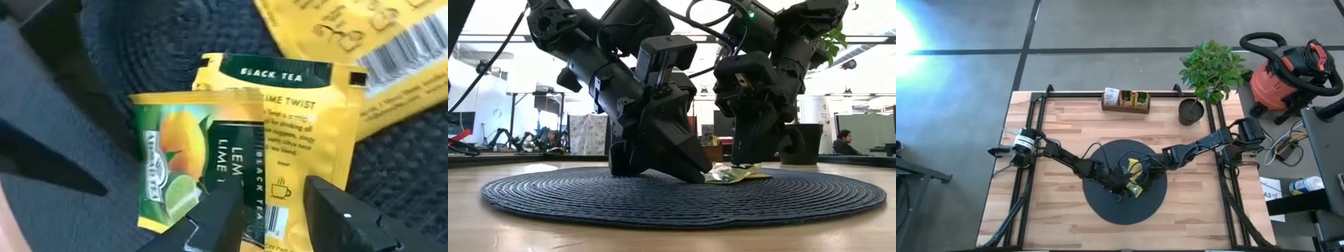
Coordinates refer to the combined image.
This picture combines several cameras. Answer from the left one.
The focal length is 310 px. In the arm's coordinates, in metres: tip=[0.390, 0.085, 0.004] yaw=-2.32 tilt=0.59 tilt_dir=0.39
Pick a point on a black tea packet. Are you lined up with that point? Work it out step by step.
Black tea packet: pixel (290, 132)
Going straight down, the gripper lands at: (284, 191)
Gap right in the picture ~ 0.001 m
Gap up in the picture ~ 0.020 m
Picture right, in the arm's axes = (cos(yaw), sin(yaw)) = (cos(-2.32), sin(-2.32)) = (-0.681, -0.732)
Picture up, in the arm's axes = (-sin(yaw), cos(yaw)) = (0.732, -0.681)
Move = gap right * picture right + gap up * picture up = 0.001 * (-0.681, -0.732) + 0.020 * (0.732, -0.681) = (0.014, -0.014) m
Goal = tip + move = (0.390, 0.085) + (0.014, -0.014) = (0.404, 0.071) m
Length of the move = sqrt(0.014**2 + (-0.014)**2) = 0.01980 m
Lined up (within 0.02 m)? 0.01980 < 0.02, so yes
